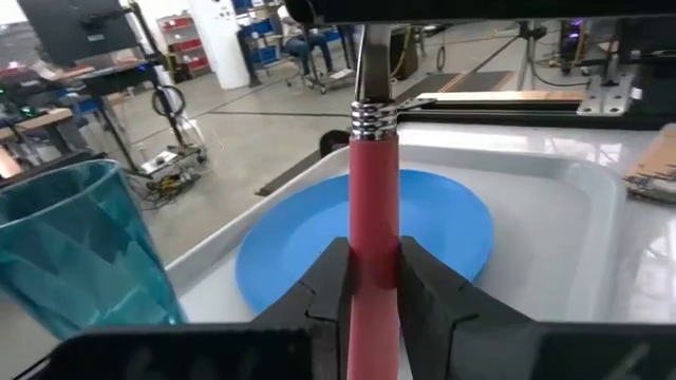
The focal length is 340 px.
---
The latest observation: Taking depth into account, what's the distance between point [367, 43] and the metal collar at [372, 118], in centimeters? approx. 1.9 cm
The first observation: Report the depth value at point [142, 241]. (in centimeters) approx. 23.0 cm
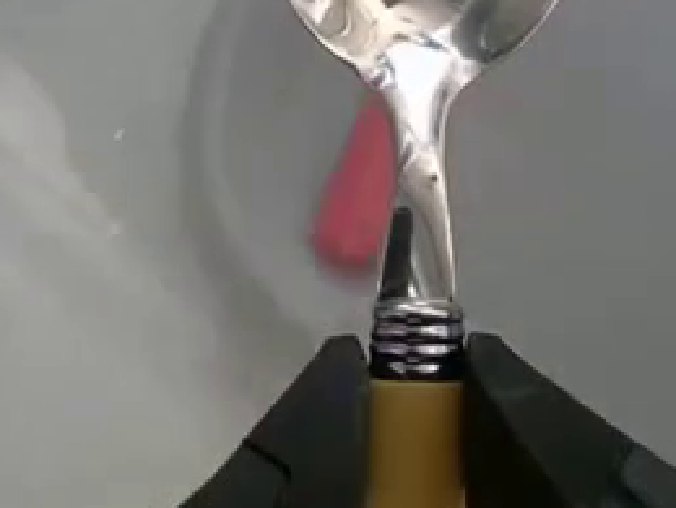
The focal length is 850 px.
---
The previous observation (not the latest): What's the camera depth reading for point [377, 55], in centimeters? approx. 8.5 cm
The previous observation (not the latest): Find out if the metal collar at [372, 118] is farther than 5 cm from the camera yes
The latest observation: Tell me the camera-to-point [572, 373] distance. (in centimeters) approx. 18.9 cm
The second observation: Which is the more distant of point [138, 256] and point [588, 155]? point [138, 256]
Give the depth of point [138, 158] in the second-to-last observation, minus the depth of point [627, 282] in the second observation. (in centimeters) 306.8 cm
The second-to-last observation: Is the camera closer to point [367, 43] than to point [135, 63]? yes
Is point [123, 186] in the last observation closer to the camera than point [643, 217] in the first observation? yes
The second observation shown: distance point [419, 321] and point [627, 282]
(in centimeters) approx. 10.3 cm
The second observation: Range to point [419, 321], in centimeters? approx. 10.1 cm
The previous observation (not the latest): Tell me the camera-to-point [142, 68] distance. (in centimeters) approx. 276.8 cm
